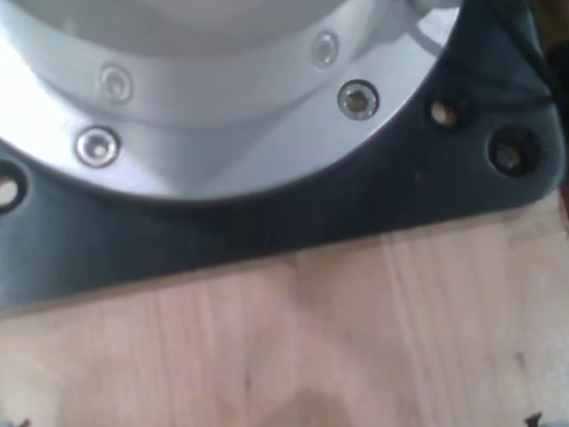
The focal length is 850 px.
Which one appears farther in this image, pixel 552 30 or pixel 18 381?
pixel 552 30

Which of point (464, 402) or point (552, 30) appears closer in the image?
point (464, 402)

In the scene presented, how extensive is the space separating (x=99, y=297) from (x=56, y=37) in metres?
0.060

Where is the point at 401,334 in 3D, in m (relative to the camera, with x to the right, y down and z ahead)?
(0.025, 0.026, 0.184)

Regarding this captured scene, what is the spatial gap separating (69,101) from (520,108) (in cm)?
9.6

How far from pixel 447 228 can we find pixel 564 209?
27mm

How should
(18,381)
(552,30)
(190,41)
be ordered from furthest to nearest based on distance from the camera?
(552,30) > (18,381) > (190,41)

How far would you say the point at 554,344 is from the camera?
0.610 ft

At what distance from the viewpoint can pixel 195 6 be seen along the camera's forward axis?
4.67 inches

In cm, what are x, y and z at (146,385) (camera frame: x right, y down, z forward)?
(-2.9, 3.6, 17.9)

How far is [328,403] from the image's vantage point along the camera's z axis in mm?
181

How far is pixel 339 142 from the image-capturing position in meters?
0.175

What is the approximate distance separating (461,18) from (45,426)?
0.124m

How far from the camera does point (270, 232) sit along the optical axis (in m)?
0.181

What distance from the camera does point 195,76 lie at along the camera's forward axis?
0.487 feet

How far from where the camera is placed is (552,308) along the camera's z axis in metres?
0.187

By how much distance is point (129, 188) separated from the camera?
6.72 inches

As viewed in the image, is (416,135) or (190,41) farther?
(416,135)

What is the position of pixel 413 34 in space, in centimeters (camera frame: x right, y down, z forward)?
(2.7, -3.7, 17.9)

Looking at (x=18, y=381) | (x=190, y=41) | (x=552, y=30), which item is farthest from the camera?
(x=552, y=30)

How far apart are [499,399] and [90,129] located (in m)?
0.102

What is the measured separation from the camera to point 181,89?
0.154 meters
